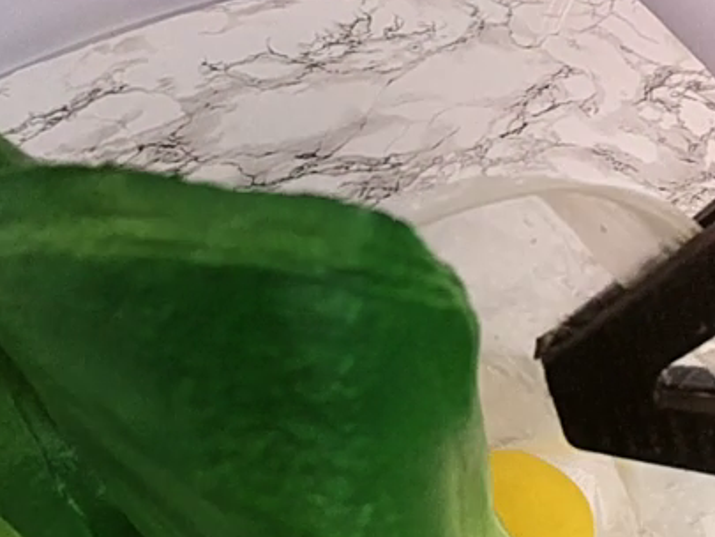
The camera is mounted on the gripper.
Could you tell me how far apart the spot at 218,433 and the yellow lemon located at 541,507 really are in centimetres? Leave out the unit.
23
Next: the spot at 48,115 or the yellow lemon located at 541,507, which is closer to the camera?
yellow lemon located at 541,507
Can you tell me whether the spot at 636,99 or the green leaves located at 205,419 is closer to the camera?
green leaves located at 205,419
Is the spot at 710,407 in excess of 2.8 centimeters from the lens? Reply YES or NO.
YES.
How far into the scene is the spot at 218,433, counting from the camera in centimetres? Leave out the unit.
7
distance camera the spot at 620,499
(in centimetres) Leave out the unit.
30
